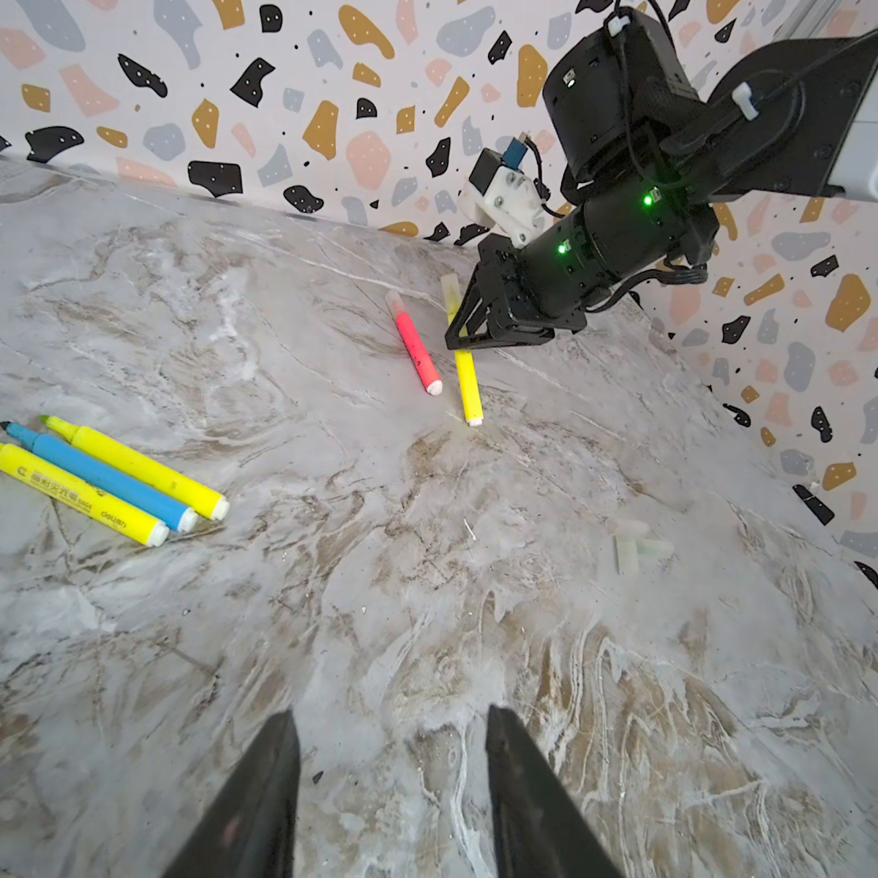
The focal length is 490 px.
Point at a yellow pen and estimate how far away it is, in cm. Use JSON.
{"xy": [115, 513], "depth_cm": 27.7}
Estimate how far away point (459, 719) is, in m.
0.292
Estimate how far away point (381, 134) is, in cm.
57.5
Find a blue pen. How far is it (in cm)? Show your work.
Pixel: (47, 446)
Edges: (3, 422), (194, 525)
Span in pixels = sqrt((194 - 3)**2 + (525 - 422)**2) = 217 px
Real span ~ 12.4 cm
Distance from the camera = focal length * real span / span in pixels = 490 * 12.4 / 217 = 28.0 cm
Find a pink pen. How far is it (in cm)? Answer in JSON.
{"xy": [432, 382], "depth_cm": 45.4}
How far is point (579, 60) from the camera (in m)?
0.296
